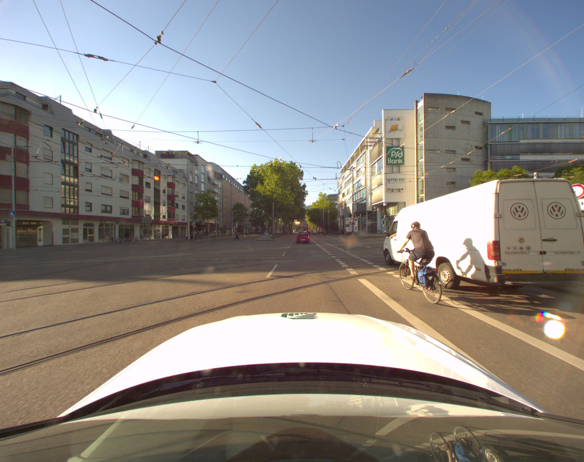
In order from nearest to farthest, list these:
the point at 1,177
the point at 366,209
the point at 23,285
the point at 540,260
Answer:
the point at 540,260, the point at 23,285, the point at 1,177, the point at 366,209

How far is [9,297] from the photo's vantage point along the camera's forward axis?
5.33 metres

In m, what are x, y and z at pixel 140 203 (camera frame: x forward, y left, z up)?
(39.97, 28.45, 4.71)

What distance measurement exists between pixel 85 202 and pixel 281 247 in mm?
29745

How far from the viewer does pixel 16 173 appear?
873 inches

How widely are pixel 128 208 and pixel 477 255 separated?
47025 mm

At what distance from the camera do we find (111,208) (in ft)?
113

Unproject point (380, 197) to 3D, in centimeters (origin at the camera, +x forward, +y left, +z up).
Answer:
(4698, -1812, 673)

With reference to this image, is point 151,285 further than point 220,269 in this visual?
No

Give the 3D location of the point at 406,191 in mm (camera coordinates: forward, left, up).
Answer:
(43364, -21902, 7502)

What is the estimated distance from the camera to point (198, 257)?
13145 millimetres

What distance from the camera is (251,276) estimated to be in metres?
7.48

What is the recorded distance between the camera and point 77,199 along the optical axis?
95.8ft

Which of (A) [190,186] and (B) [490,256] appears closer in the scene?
(B) [490,256]

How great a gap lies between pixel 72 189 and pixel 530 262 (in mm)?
42999

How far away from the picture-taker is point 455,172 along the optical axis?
3865 cm

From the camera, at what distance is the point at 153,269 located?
9.14 metres

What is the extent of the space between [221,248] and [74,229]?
2342cm

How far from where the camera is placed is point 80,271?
887 centimetres

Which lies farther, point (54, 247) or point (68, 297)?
point (54, 247)

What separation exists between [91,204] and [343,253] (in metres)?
36.5

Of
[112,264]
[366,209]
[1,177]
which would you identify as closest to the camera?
[112,264]

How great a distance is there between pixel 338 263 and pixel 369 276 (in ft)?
9.99
